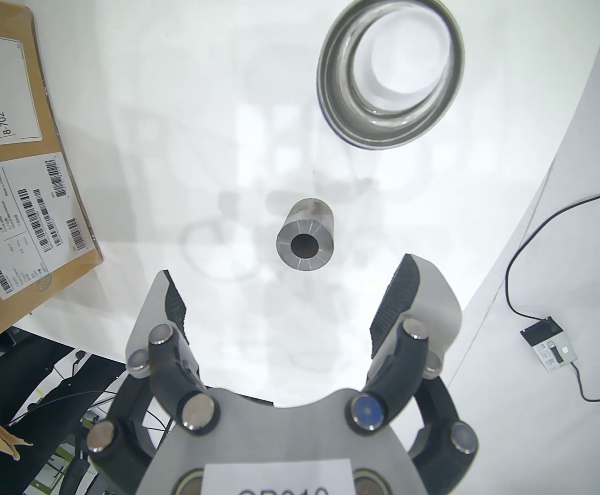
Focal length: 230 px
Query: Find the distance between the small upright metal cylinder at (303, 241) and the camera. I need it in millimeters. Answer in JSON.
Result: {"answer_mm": 156}
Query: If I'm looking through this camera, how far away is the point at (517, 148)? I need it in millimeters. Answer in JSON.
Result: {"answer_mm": 140}
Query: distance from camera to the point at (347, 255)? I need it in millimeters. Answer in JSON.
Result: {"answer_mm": 203}
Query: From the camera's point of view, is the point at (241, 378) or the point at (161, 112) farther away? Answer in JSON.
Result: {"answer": "point at (241, 378)"}
